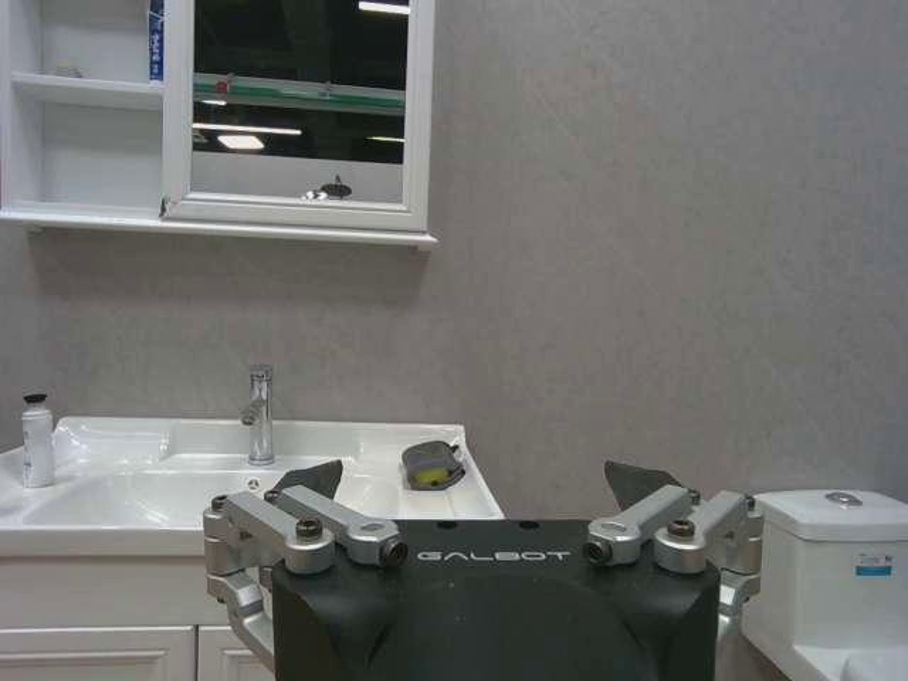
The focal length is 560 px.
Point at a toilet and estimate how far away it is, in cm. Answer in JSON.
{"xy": [825, 573], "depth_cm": 111.5}
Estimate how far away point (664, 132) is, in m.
1.188
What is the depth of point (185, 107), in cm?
97.2
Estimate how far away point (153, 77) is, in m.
1.022
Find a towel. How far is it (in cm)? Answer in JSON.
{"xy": [433, 463], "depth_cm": 97.6}
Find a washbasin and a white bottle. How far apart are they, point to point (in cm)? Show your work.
Washbasin: pixel (170, 490), depth ~ 99.4 cm
White bottle: pixel (36, 440), depth ~ 86.6 cm
Gap in the image plane ~ 18.7 cm
Depth gap = 99.4 - 86.6 = 12.8 cm
Distance = sqrt(gap in the image plane**2 + depth gap**2) = sqrt(18.7**2 + 12.8**2) = 22.7 cm
